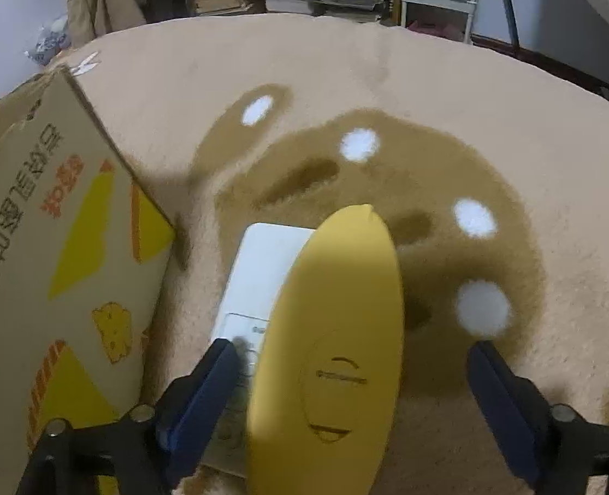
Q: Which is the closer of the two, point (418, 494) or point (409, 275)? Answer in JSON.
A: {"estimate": "point (418, 494)"}
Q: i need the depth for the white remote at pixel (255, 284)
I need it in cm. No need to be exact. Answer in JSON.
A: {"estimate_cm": 14}
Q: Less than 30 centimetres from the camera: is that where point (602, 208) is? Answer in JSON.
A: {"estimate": true}
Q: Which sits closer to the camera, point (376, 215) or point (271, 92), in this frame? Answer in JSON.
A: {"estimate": "point (376, 215)"}
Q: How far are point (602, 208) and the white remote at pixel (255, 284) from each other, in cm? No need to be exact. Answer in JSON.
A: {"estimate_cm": 20}
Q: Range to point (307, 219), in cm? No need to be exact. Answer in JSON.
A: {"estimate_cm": 16}
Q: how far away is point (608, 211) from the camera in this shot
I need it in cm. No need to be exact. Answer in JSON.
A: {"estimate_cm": 14}
